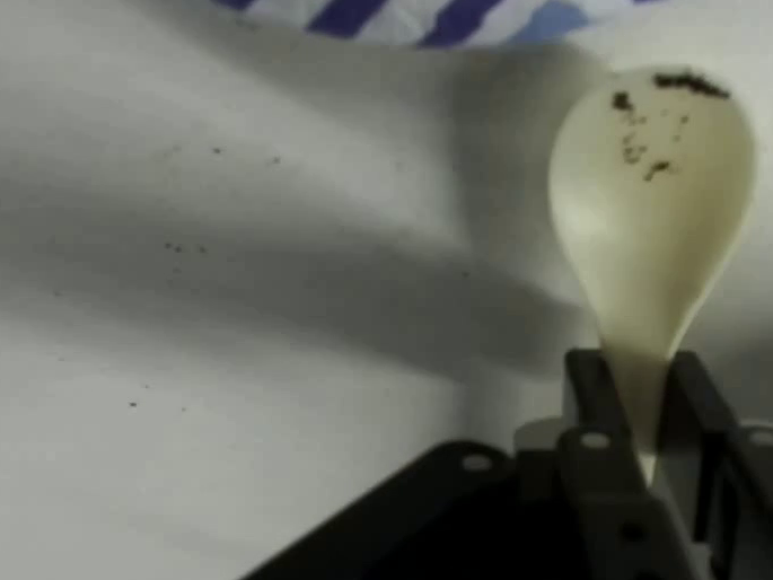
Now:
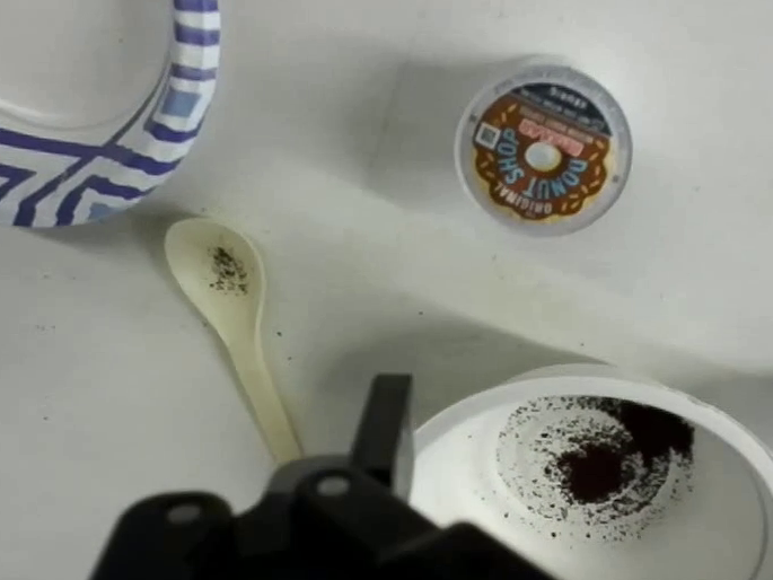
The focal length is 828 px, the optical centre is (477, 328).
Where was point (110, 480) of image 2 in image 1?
[212, 506]
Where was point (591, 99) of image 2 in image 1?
out of view
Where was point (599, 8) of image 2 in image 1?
out of view
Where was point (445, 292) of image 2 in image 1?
out of view
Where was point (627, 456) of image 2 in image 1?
out of view
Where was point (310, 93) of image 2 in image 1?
out of view
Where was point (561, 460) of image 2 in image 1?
out of view
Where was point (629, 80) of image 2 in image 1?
out of view
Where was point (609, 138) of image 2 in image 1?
out of view
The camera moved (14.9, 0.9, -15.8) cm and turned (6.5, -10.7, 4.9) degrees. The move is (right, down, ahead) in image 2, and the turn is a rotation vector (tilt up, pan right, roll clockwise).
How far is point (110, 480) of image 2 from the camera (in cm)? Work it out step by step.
In image 1: (212, 506)
Lens distortion: small
With the camera's turn undone = (212, 506) rotated by (-6.5, 10.7, -4.9) degrees = (389, 614)
Disparity in x = 389 - 110 = 279 px
Pixels from centre = 389 - 477 = -88 px
Depth = (focal length * move right - pixels from centre * move ahead) / disparity = (828 * 14.9 - (-88) * (-15.8)) / 279 = (12337.2 - 1390.4) / 279 = 10946.8 / 279 = 39.2 cm
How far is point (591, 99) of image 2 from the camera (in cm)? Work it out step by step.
In image 1: out of view, so can't triangulate
Estimated depth ≈ 22.2 cm
